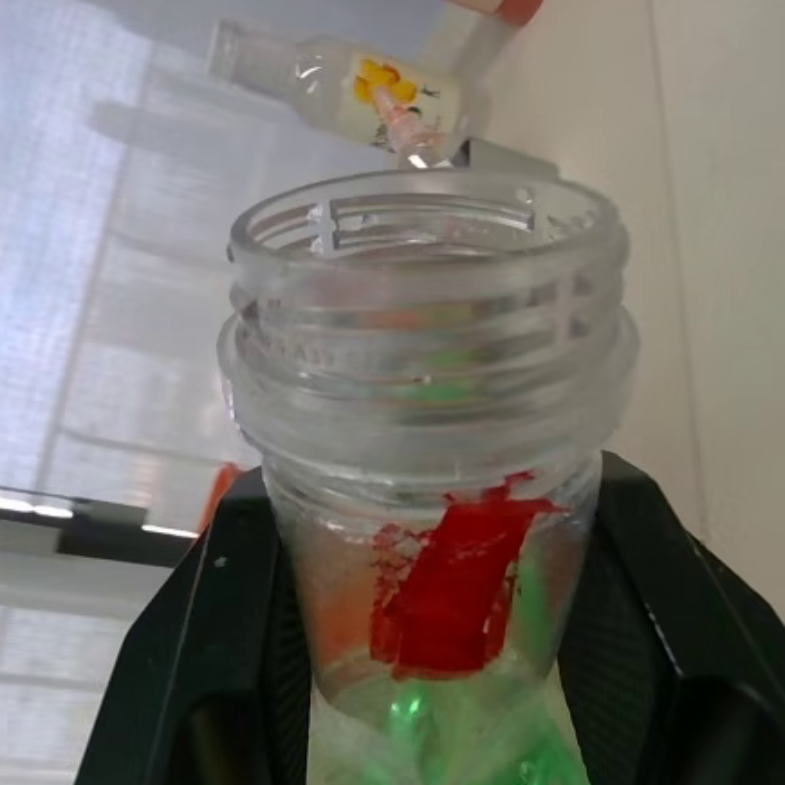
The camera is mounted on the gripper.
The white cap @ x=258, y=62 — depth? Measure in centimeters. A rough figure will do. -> 50 cm
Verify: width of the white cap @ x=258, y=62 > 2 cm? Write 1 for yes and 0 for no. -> 1
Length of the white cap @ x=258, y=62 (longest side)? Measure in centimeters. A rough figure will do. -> 6 cm
